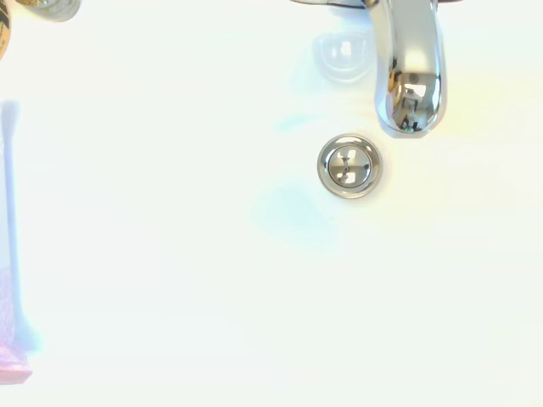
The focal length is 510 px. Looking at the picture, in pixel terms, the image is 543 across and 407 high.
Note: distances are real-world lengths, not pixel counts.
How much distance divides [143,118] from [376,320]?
0.911 ft

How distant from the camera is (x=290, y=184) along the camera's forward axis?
1.506ft

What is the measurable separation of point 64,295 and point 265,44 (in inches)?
11.50

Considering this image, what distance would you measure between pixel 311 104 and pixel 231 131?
7.8 cm

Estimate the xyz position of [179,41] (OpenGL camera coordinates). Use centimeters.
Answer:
(-9.2, 15.2, -47.3)

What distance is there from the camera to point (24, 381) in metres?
0.454

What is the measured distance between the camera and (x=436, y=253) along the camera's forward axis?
1.468 ft

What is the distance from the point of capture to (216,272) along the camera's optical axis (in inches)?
17.92

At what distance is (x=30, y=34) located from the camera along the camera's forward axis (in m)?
0.477

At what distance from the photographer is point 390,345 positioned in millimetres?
442

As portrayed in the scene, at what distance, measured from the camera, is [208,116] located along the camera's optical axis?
1.533 ft

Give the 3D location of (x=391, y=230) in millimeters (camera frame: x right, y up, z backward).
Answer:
(100, -21, -450)

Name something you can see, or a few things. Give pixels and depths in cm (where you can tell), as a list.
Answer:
- faucet (409,75)
- pink packet (9,365): 45.3 cm

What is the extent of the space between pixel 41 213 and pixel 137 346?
14.9 cm

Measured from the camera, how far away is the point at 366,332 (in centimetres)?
44.4
